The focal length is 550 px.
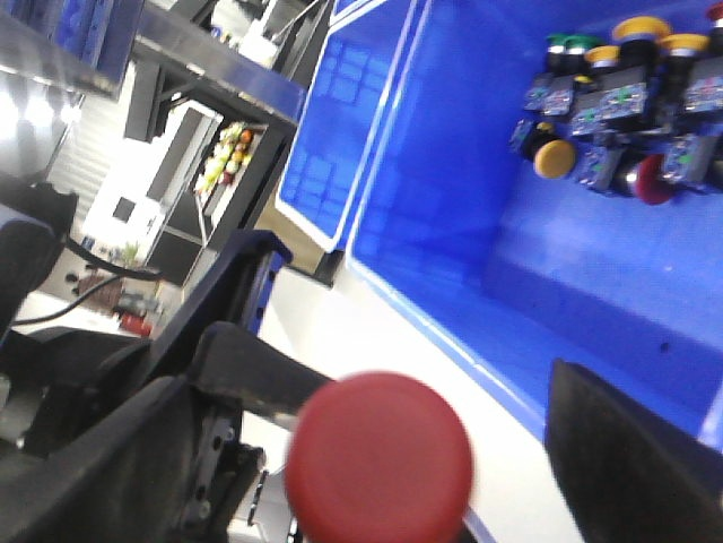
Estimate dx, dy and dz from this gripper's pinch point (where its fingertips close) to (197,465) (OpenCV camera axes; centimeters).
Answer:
(-5.1, 3.0, 5.0)

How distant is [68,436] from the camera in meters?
0.151

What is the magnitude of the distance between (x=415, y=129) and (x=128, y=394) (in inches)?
17.87

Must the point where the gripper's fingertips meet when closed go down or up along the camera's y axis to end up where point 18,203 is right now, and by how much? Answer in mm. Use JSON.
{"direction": "up", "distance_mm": 47}

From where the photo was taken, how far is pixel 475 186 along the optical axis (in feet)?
1.964

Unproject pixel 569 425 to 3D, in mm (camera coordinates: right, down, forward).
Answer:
(39, 31, 104)

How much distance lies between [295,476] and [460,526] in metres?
0.032

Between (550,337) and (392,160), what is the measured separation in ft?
0.752

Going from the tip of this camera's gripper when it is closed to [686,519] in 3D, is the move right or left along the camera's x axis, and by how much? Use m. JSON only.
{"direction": "right", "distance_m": 0.038}

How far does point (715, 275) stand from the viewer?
15.02 inches

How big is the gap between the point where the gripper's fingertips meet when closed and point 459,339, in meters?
0.248

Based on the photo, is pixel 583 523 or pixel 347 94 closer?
pixel 583 523

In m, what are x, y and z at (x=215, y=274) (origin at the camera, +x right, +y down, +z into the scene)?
(-0.051, 0.006, 0.198)

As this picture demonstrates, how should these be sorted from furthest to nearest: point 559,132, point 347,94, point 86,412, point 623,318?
point 347,94 → point 559,132 → point 623,318 → point 86,412

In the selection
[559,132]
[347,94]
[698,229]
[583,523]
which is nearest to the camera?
[583,523]

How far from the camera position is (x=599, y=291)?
469mm

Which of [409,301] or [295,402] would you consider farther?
[409,301]

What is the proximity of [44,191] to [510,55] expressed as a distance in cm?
52.1

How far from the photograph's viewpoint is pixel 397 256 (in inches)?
23.28

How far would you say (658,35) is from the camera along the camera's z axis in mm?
425

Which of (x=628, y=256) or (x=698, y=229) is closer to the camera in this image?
(x=698, y=229)

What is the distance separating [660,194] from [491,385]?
0.226m

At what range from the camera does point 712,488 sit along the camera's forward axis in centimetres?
7.0

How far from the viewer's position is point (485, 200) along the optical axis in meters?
0.606

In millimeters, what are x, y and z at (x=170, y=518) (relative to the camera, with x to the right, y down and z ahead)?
(-34, 47, 103)

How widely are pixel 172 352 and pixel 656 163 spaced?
0.385 m

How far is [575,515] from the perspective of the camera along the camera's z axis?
0.342ft
